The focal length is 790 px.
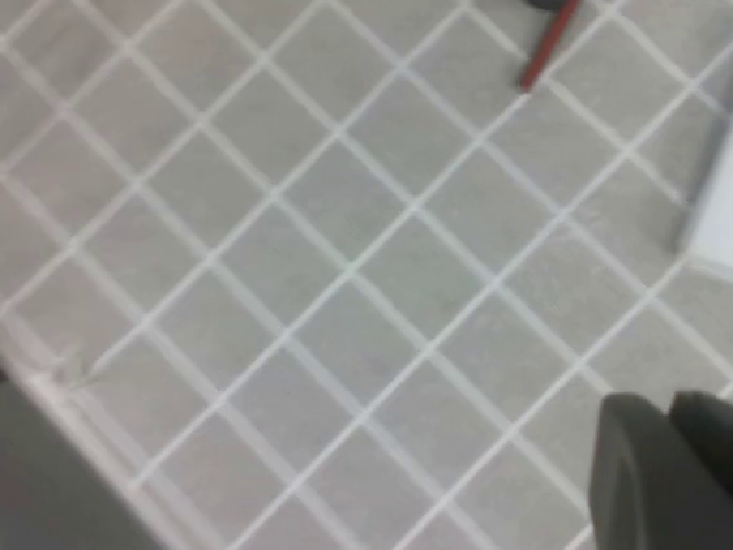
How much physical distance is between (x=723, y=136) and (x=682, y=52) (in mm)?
40

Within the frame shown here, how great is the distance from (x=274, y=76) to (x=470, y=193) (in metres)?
0.101

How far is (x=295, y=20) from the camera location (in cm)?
35.5

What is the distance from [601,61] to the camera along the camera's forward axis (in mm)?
343

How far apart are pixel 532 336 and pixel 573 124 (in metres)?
0.093

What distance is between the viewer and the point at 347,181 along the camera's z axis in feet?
1.125

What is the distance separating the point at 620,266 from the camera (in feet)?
1.084

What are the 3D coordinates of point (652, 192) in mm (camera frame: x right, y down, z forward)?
(119, -34, 334)

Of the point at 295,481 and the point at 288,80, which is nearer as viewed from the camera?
the point at 295,481

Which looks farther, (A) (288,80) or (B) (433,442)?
(A) (288,80)

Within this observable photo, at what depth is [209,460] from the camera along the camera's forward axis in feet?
1.079

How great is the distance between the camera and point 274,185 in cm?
34.5

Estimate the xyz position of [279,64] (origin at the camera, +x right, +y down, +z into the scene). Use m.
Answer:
(-0.038, -0.093, 0.352)

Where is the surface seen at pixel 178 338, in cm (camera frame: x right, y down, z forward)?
(-8.1, 2.7, 33.7)

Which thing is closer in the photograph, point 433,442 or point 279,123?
point 433,442

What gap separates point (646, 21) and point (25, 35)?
0.903 ft

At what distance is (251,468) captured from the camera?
32.7cm

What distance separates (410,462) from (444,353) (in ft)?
0.154

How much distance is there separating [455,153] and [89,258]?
6.55 inches

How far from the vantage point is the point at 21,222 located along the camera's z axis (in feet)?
1.147

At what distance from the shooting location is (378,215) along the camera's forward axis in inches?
13.38
